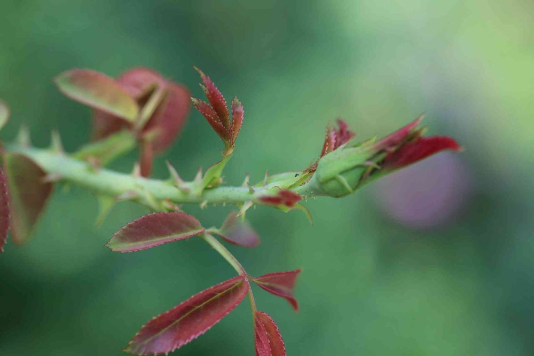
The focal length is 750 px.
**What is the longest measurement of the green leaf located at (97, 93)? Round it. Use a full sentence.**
The true length of the green leaf located at (97, 93), not its pixel size, is 0.02 metres.

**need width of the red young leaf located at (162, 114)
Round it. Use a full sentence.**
A gripper closing on the red young leaf located at (162, 114) needs an opening of about 0.02 metres.

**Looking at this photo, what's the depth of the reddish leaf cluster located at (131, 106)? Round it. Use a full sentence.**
Seen from the camera, the reddish leaf cluster located at (131, 106) lies at a depth of 0.16 metres.

